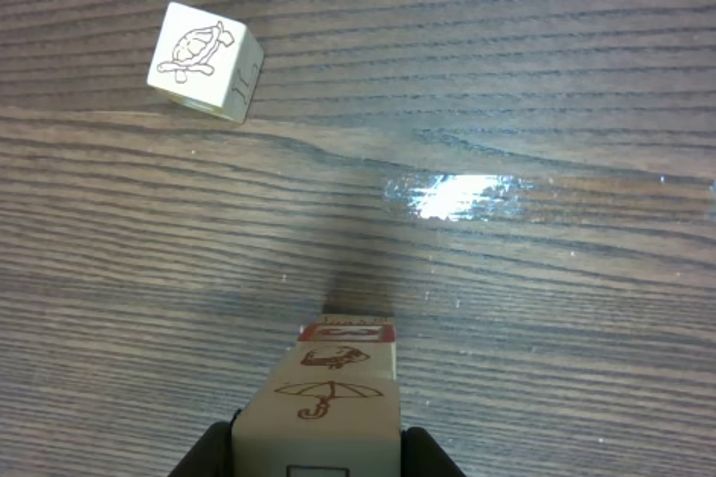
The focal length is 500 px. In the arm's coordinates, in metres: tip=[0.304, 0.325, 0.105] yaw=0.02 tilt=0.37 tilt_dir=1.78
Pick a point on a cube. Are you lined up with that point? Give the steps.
Cube: pixel (207, 60)
Spot straight below the gripper: (332, 454)
Offset right in the picture ≈ -0.052 m
Offset up in the picture ≈ 0.105 m
Picture right, in the arm's axes = (cos(yaw), sin(yaw)) = (cos(0.02), sin(0.02)) = (1.000, 0.020)
Picture up, in the arm's axes = (-sin(yaw), cos(yaw)) = (-0.020, 1.000)
Move = offset right × picture right + offset up × picture up = -0.052 × (1.000, 0.020) + 0.105 × (-0.020, 1.000) = (-0.054, 0.104) m
Goal = tip + move = (0.304, 0.325) + (-0.054, 0.104) = (0.250, 0.429) m
Distance to move = √((-0.054)² + 0.104²) = 0.117 m
Lined up (within 0.02 m)? 0.117 ≥ 0.02, so no
